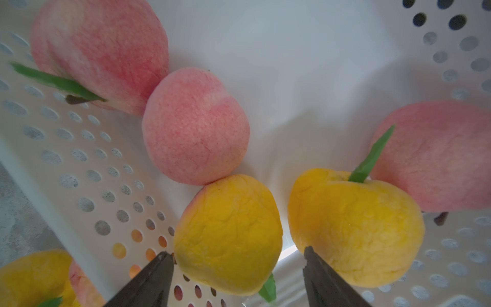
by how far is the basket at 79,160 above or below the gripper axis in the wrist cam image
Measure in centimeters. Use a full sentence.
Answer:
The gripper's vertical error to the basket at 79,160, expressed in its own frame, is 4.0 cm up.
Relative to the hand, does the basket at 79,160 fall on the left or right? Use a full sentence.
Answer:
To line up with the basket at 79,160, the gripper must shift left.
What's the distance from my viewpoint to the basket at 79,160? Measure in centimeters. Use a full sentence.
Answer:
Along the camera's viewing axis, the basket at 79,160 is 10.5 cm out.
